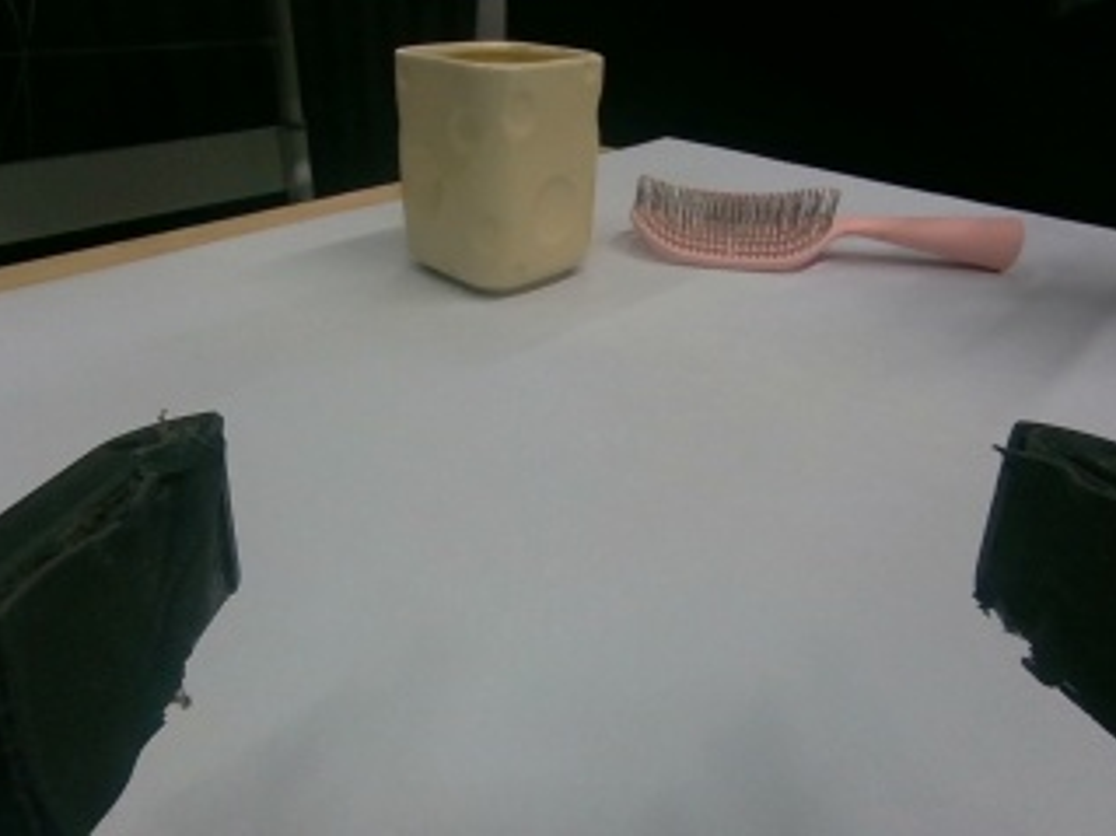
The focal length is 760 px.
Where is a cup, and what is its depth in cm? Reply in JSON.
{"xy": [495, 96], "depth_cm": 33.4}
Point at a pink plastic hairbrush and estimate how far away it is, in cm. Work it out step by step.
Location: (732, 232)
Edges: (634, 218), (1018, 247)
Apparent span = sqrt((1018 - 634)^2 + (247 - 218)^2) = 385 px
Physical span ≈ 22.3 cm
Depth = focal length * physical span / apparent span = 760 * 22.3 / 385 = 44.0 cm
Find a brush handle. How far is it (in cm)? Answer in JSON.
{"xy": [981, 243], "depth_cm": 44.0}
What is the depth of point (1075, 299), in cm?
41.8
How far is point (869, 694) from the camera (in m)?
0.189
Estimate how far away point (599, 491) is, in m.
0.256
